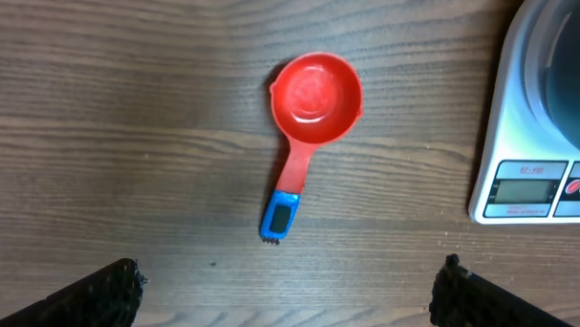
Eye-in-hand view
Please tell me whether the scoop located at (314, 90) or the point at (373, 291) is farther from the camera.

the point at (373, 291)

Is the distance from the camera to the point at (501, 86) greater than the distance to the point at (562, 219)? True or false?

false

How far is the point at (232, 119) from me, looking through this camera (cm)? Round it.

about 24 cm

